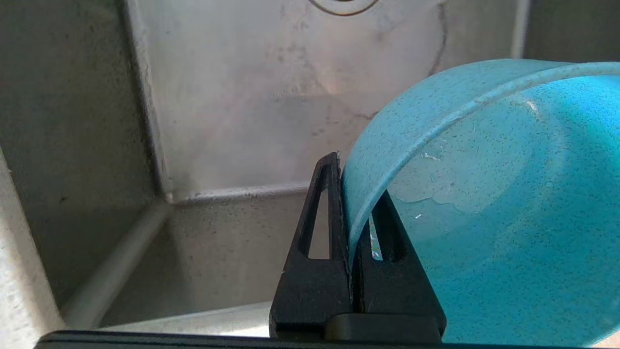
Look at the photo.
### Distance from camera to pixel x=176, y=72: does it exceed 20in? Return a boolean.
false

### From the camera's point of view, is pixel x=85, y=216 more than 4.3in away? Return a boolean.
true

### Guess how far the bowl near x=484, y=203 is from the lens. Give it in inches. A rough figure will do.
Roughly 7in.

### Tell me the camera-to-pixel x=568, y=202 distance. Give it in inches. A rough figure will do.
About 6in.

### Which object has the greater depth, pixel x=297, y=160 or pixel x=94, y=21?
Pixel x=297, y=160 is more distant.

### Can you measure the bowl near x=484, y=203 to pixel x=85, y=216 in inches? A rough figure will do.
It comes to 11in.

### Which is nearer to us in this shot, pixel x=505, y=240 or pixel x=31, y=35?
Going with pixel x=505, y=240.

